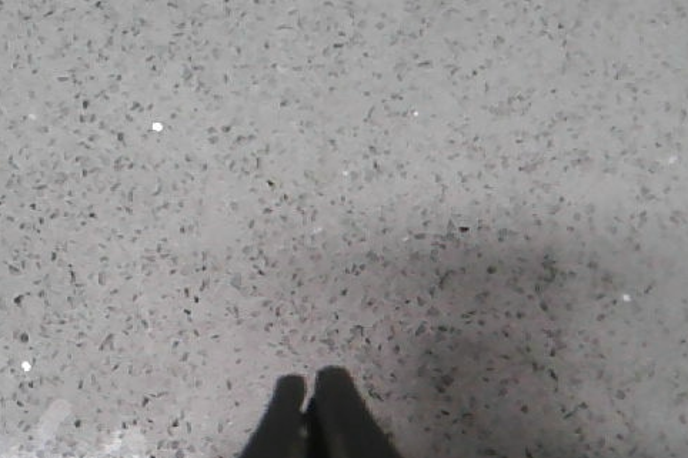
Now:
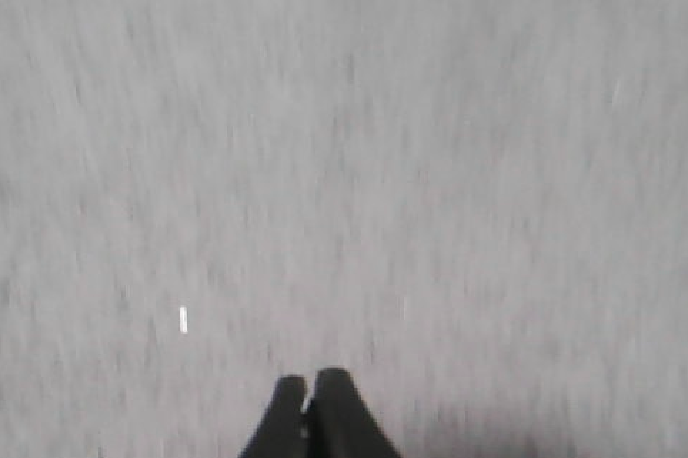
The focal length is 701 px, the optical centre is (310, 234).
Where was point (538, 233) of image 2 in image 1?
[572, 23]
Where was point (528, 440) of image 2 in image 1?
[547, 252]
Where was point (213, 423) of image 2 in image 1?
[196, 237]
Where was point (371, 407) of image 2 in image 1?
[374, 220]
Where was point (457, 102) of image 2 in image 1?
out of view
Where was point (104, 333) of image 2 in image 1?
[67, 137]
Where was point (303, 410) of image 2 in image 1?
on the gripper
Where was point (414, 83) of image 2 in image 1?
out of view
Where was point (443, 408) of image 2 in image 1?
[453, 221]
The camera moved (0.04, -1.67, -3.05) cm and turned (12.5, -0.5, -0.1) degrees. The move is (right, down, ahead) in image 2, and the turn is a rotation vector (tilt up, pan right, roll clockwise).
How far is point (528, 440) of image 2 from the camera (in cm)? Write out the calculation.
Match in image 1: (547, 252)
Lens distortion: small
Without the rotation = (547, 252) rotated by (-12.5, 0.5, 0.1) degrees = (561, 409)
Parallax in x = 561 - 528 = 33 px
Pixels from centre = 561 - 310 = 251 px
Depth = (focal length · move right - pixels from centre · move ahead) / parallax = (701 · 0.04 - 251 · (-3.05)) / 33 = (28.04 - (-765.55)) / 33 = 793.59 / 33 = 24.0 cm
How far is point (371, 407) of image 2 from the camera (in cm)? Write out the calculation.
Match in image 1: (374, 220)
Lens distortion: small
Without the rotation = (374, 220) rotated by (-12.5, 0.5, 0.1) degrees = (381, 375)
Parallax in y = 375 - 407 = -32 px
Pixels from centre = 375 - 234 = 141 px
Depth = (focal length · move down - pixels from centre · move ahead) / parallax = (701 · (-1.67) - 141 · (-3.05)) / (-32) = (-1170.67 - (-430.05)) / (-32) = -740.62 / (-32) = 23.1 cm
